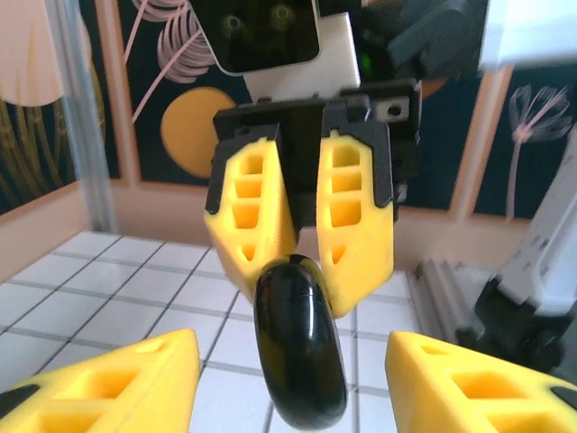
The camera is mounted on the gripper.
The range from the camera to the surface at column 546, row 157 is 63.5 cm.
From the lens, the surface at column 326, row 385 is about 8.8 cm away.
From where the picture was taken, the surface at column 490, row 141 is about 63.9 cm away.
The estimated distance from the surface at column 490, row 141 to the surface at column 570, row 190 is 31.9 cm.
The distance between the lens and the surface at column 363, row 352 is 50.8 cm.
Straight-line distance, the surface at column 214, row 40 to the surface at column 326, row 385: 12.3 cm.
